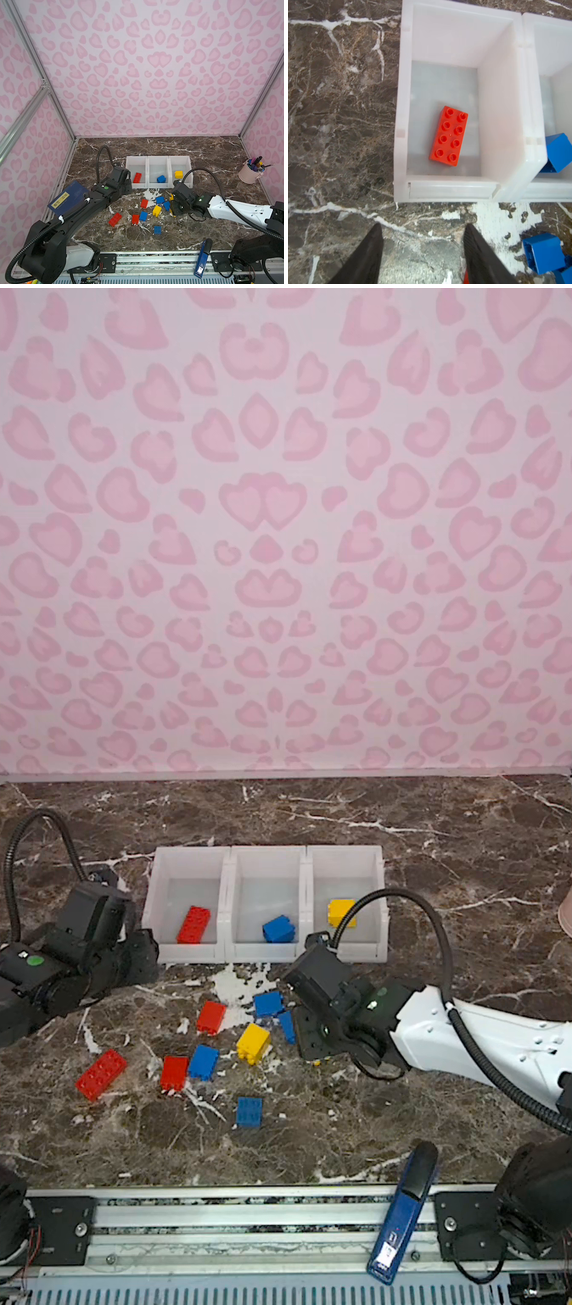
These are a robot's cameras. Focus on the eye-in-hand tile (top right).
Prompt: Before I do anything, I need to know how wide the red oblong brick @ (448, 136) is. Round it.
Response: 3 cm

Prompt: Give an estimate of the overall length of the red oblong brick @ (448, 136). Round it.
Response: 6 cm

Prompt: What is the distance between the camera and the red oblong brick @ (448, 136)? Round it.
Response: 19 cm

